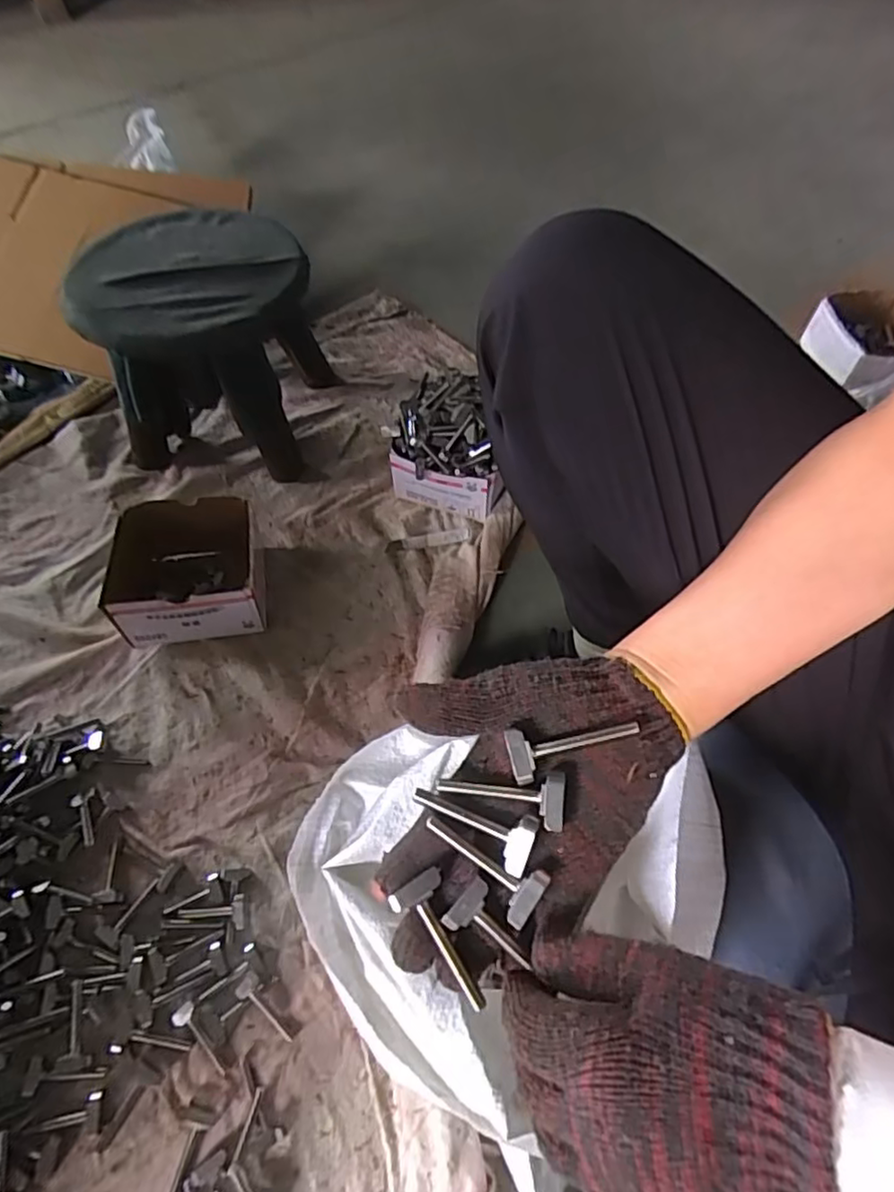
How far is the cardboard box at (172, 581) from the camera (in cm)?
70.2
